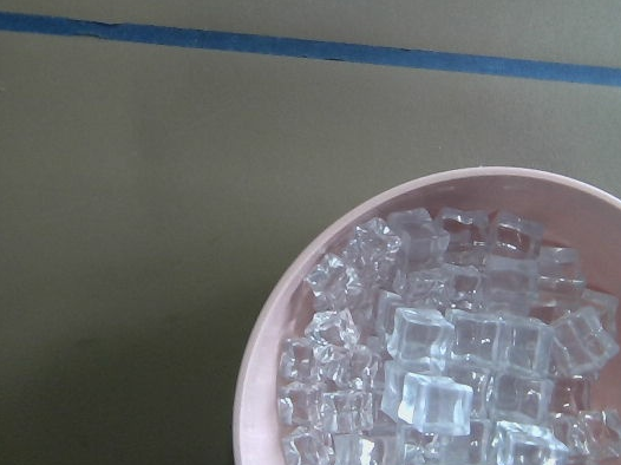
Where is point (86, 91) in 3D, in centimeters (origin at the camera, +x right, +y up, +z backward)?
(-12.3, 7.7, -29.8)

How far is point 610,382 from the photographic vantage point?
0.273 meters

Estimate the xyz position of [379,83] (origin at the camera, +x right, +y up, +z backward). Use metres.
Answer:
(0.039, 0.084, -0.302)

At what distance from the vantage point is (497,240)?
26.3 cm

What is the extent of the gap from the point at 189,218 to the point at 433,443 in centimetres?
17.1

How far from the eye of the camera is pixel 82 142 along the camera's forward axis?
0.300 m

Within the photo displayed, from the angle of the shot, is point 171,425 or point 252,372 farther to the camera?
point 171,425

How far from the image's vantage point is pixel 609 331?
0.871ft

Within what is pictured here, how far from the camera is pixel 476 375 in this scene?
255mm

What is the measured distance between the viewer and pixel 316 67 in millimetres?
301

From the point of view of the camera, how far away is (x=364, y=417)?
0.264 metres

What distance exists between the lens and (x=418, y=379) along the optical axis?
25.4 centimetres

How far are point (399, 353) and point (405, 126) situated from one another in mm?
126

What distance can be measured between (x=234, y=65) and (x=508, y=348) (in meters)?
0.204

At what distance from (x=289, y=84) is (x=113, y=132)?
0.330 feet

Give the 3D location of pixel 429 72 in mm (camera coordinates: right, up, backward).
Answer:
(67, 90, -303)

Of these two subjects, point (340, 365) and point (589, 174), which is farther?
point (589, 174)

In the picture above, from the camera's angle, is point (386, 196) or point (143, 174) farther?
point (143, 174)

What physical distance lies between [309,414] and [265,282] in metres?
0.078

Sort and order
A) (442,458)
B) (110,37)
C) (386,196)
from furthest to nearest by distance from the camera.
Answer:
(110,37) → (442,458) → (386,196)

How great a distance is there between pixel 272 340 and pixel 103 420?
13.2 cm

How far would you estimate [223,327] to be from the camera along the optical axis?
0.309m

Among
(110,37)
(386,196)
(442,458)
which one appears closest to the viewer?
(386,196)
